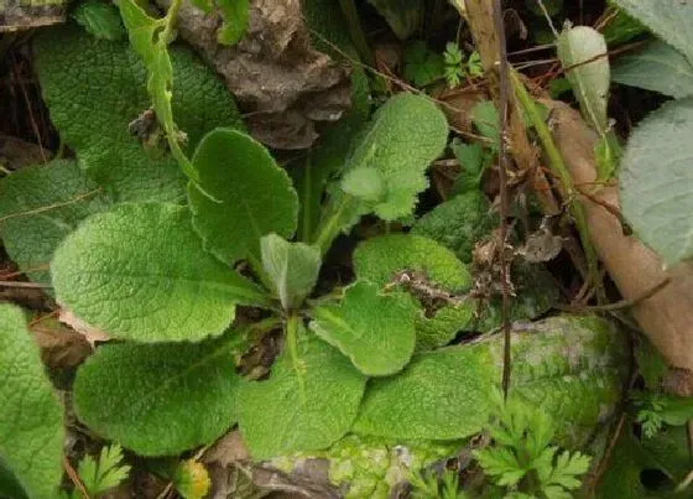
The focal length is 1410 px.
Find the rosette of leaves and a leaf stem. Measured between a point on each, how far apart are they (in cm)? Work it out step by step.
Rosette of leaves: pixel (203, 297), depth ≈ 68.2 cm
Leaf stem: pixel (557, 171), depth ≈ 69.1 cm
Offset across the image ≈ 18.3 cm
Depth offset = 69.1 - 68.2 = 0.9 cm
Total distance = √(offset across the image² + depth offset²) = √(18.3² + 0.9²) = 18.3 cm
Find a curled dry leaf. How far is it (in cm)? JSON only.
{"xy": [60, 343], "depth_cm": 68.0}
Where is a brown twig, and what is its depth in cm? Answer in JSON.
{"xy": [619, 302], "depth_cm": 66.5}
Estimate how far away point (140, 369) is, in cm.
66.3
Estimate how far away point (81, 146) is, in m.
0.708
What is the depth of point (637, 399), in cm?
65.2
